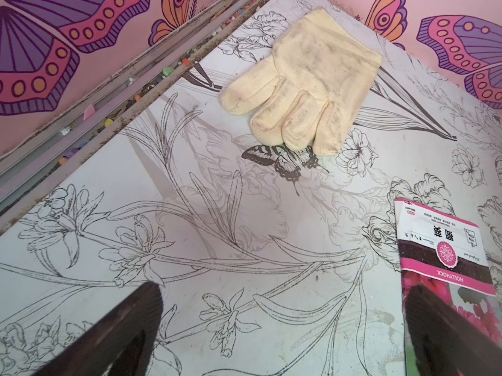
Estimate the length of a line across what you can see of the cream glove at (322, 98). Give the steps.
True span ≈ 12.8 cm
Edges: (268, 55), (352, 123)
Span in pixels = √((352 − 268)² + (123 − 55)²) = 108 px
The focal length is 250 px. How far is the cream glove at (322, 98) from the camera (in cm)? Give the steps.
Distance from the camera = focal length × true span / span in pixels = 250 × 12.8 / 108 = 29.6 cm
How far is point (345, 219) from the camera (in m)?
0.248
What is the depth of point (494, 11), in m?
0.382
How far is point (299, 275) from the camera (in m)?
0.209
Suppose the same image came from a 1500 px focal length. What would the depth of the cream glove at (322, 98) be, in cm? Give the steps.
Distance from the camera = focal length × true span / span in pixels = 1500 × 12.8 / 108 = 177.8 cm
